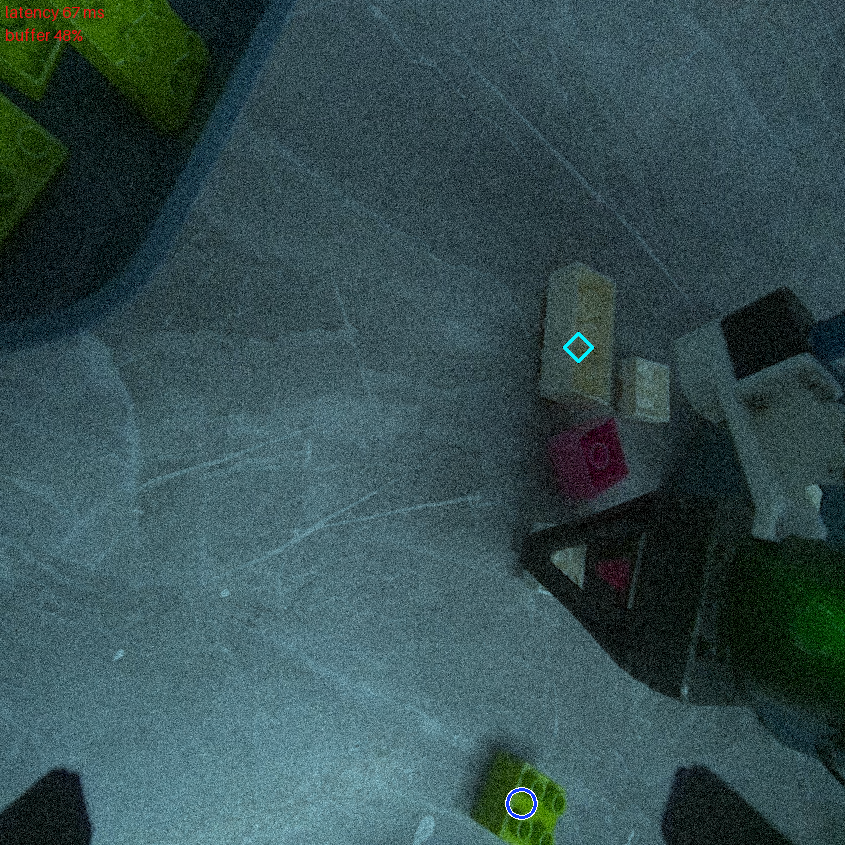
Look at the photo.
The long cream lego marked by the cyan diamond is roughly 38 mm across.
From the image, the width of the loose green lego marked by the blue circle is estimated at 41 mm.
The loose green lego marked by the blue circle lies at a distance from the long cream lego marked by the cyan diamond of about 204 mm.
